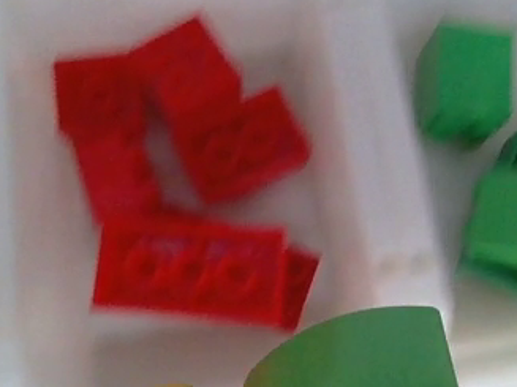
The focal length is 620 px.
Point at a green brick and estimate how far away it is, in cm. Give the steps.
Position in the image: (462, 68)
Endpoints: (462, 144), (465, 24)
Size in pixels = √((465 - 462)² + (144 - 24)²) = 120 px
Actual size ≈ 4.9 cm
Distance = focal length · actual size / size in pixels = 620 · 4.9 / 120 = 25.3 cm
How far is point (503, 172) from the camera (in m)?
0.227
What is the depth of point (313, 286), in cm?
25.1
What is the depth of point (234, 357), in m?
0.247
